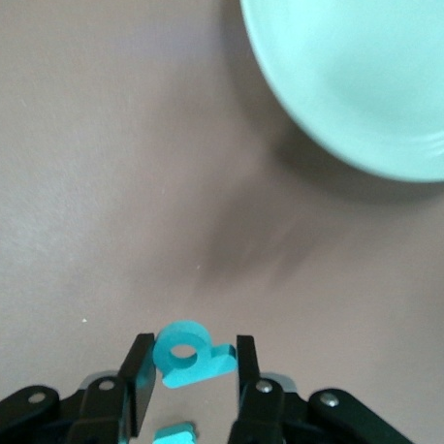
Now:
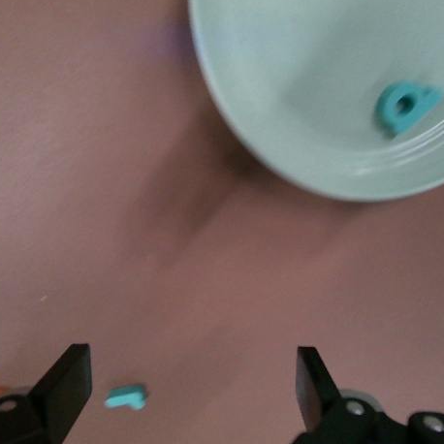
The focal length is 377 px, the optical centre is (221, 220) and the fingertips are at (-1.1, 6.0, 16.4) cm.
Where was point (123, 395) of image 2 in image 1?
[172, 435]
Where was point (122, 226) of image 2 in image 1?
[169, 233]
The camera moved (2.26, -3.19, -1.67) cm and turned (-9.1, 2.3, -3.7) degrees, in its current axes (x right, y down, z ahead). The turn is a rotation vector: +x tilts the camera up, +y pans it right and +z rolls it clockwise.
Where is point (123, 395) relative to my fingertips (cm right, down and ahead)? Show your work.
In image 1: (172, 435)
Lens distortion: small
With the camera's turn undone = (172, 435) rotated by (9.1, -2.3, 3.7) degrees = (150, 359)
Shift in y = 359 - 395 = -36 px
Pixels from centre = 359 - 220 = 139 px
Depth = (focal length · move down - pixels from centre · move ahead) / shift = (377 · (-3.19) - 139 · (-1.67)) / (-36) = (-1202.63 - (-232.13)) / (-36) = -970.5 / (-36) = 27.0 cm
Right of the camera ≈ -7.1 cm
Down from the camera ≈ 12.6 cm
From the fingertips = (right, down, depth) - fingertips = (-7.1, 12.6, 27.0) - (-1.1, 6.0, 16.4) = (-6.0, 6.6, 10.6) cm
Between the fingers? no
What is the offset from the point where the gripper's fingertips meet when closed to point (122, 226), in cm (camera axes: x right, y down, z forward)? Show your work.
In image 1: (169, 233)
Lens distortion: small
With the camera's turn undone = (169, 233) rotated by (9.1, -2.3, 3.7) degrees = (154, 169)
Shift in y = 169 - 226 = -57 px
Pixels from centre = 169 - 220 = -51 px
Depth = (focal length · move down - pixels from centre · move ahead) / shift = (377 · (-3.19) - (-51) · (-1.67)) / (-57) = (-1202.63 - 85.17) / (-57) = -1287.8 / (-57) = 22.6 cm
Right of the camera = (x - centre x) · depth / focal length = (122 - 221) · 22.6 / 377 = -5.9 cm
Down from the camera = (y - centre y) · depth / focal length = (226 - 220) · 22.6 / 377 = 0.4 cm
From the fingertips = (right, down, depth) - fingertips = (-5.9, 0.4, 22.6) - (-1.1, 6.0, 16.4) = (-4.8, -5.6, 6.2) cm
Between the fingers? no
